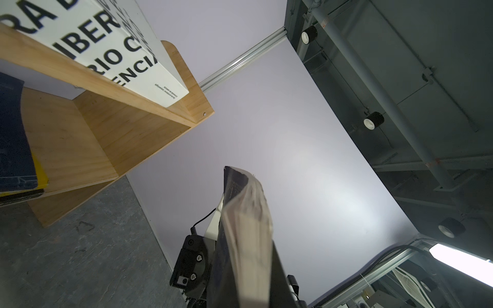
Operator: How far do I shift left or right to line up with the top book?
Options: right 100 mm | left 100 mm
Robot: left 100 mm
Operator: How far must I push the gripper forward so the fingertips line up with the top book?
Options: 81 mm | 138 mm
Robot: 81 mm
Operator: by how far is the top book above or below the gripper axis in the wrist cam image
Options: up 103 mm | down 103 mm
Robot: up 103 mm
